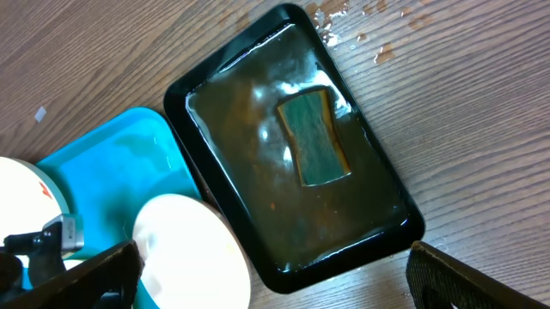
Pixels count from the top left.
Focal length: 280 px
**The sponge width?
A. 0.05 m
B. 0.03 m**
A

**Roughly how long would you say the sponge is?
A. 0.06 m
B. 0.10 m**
B

